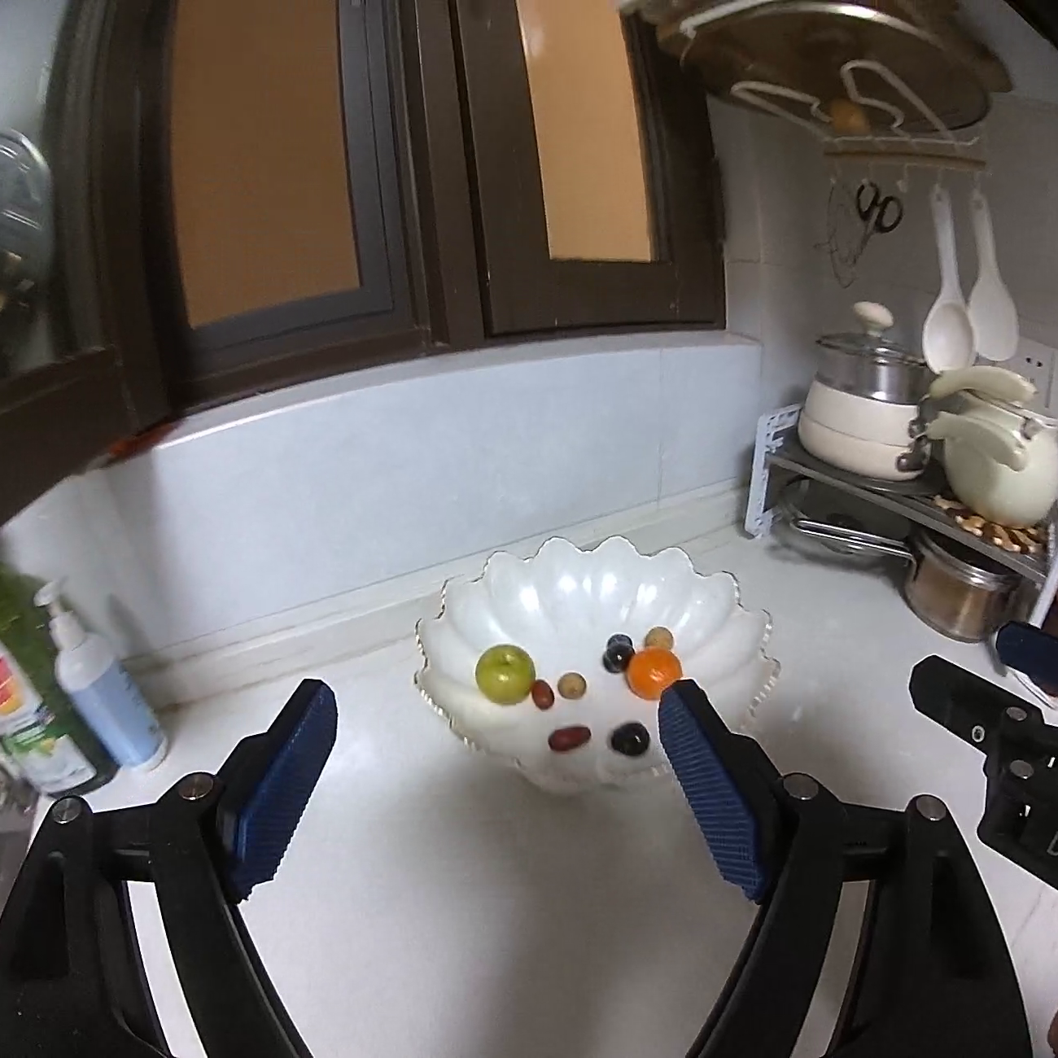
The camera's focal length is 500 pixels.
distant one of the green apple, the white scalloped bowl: the white scalloped bowl
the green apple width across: 5 centimeters
